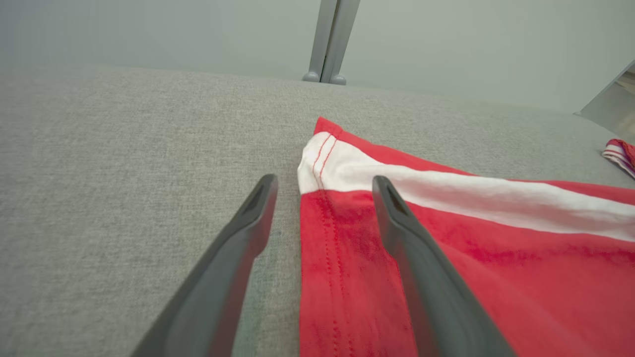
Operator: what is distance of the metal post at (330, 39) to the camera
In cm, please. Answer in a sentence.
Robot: The metal post at (330, 39) appears at a camera distance of 53.2 cm.
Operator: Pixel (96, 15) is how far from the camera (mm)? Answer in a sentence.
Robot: The depth of pixel (96, 15) is 410 mm.
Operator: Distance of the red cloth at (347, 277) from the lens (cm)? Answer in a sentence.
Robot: The red cloth at (347, 277) has a depth from the camera of 11.5 cm.
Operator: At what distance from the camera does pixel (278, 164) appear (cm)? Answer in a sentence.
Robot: The distance between the lens and pixel (278, 164) is 16.6 cm.
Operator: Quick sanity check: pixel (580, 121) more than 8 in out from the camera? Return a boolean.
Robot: True
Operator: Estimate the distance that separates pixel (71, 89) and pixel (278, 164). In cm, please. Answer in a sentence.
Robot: Pixel (71, 89) and pixel (278, 164) are 18.5 cm apart.
